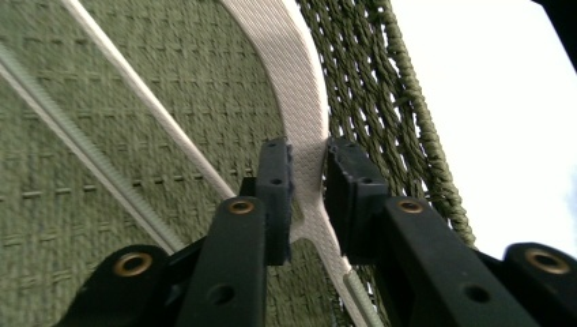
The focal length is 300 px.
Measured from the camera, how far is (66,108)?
17.6 cm

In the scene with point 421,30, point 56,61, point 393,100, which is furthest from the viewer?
point 421,30

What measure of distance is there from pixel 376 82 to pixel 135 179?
15.3cm

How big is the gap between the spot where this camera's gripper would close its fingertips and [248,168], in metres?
0.113

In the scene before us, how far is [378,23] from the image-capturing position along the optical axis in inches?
5.99

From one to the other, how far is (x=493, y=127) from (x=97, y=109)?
0.432 metres

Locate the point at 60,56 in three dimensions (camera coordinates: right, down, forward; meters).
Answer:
(-0.142, -0.067, 0.183)

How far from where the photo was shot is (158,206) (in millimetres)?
182

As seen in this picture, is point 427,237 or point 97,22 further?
point 97,22

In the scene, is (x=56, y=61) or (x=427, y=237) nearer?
(x=427, y=237)

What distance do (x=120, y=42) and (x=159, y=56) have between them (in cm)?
2.6

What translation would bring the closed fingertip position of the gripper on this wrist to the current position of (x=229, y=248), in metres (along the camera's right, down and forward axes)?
(-0.017, 0.022, -0.049)

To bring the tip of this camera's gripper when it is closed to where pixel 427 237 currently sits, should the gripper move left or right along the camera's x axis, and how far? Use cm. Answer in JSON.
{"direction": "right", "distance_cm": 2.5}

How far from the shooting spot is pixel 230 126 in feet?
0.719

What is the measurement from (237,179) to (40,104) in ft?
0.407

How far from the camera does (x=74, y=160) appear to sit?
17.1 centimetres

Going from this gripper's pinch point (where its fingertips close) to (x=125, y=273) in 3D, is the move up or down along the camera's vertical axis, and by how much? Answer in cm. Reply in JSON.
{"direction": "down", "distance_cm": 2.5}

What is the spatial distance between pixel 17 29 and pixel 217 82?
0.395 ft

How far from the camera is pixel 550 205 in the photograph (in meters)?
0.386

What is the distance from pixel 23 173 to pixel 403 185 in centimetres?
20.2

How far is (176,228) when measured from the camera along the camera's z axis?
0.600 feet

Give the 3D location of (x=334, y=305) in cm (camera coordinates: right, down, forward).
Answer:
(3.2, 10.1, 21.0)

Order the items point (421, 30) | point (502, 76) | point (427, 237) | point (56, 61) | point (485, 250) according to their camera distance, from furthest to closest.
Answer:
point (502, 76) > point (421, 30) > point (485, 250) > point (56, 61) > point (427, 237)

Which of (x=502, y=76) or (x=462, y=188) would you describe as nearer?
(x=462, y=188)

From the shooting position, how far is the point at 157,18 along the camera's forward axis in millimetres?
219

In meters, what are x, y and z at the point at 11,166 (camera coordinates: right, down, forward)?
(-0.149, 0.002, 0.158)

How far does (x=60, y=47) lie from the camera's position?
184mm
